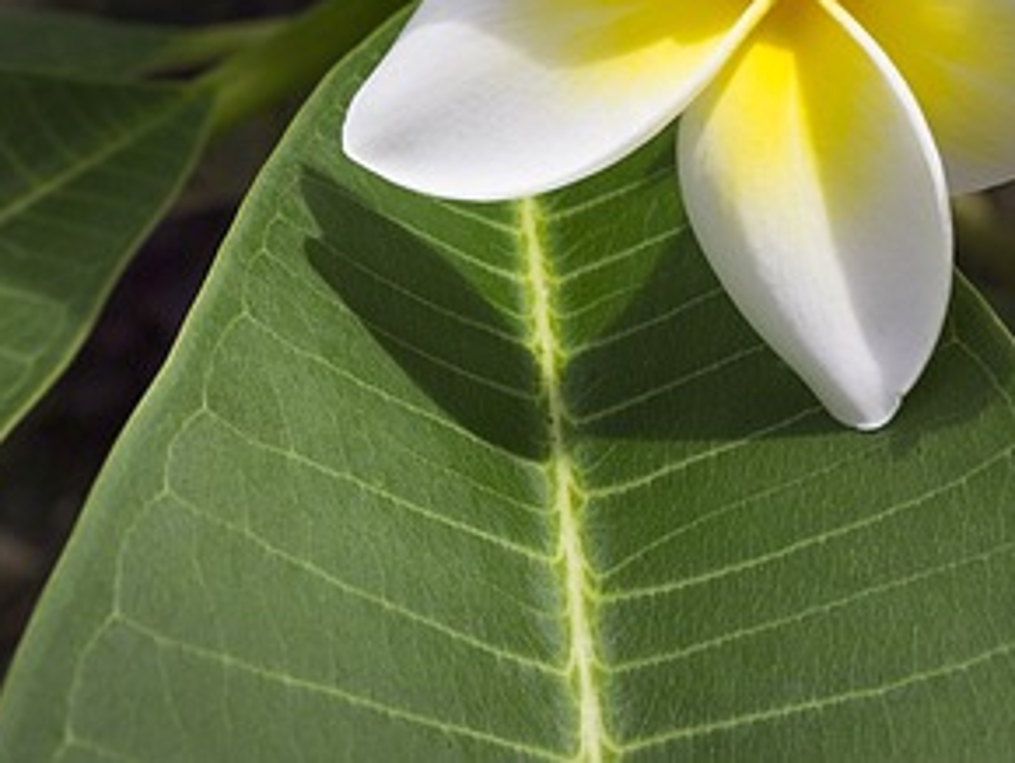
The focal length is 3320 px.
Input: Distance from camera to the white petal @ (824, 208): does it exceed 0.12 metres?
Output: yes
